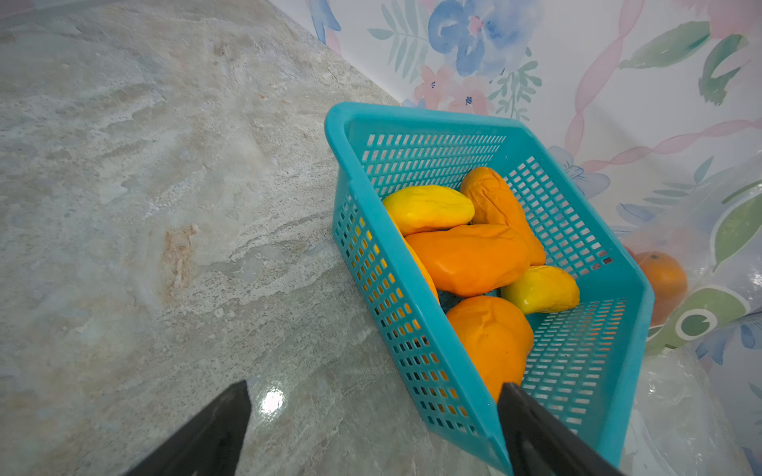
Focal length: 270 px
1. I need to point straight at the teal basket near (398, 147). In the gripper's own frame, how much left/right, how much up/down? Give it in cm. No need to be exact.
Right 2 cm and up 5 cm
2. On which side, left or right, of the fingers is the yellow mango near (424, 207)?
Right
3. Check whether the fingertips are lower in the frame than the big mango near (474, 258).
Yes
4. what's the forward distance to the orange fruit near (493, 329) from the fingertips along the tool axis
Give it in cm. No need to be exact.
10 cm
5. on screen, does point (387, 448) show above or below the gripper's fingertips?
Below
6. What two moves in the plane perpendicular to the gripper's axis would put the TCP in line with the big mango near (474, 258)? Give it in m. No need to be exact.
Right 0.10 m and down 0.04 m
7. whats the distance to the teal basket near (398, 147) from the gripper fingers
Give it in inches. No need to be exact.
8 in
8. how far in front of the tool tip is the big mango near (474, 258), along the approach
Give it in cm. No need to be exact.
16 cm
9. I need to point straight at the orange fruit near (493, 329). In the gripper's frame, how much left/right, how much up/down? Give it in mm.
Right 93 mm and down 64 mm
